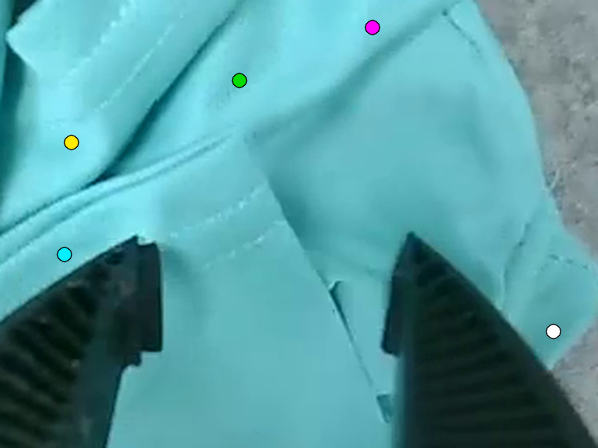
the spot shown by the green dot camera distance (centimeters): 13
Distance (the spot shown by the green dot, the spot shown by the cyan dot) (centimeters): 4
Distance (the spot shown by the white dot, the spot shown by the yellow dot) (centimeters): 10
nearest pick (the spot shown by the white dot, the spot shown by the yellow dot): spot shown by the yellow dot
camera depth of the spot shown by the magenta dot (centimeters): 13
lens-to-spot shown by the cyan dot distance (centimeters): 13
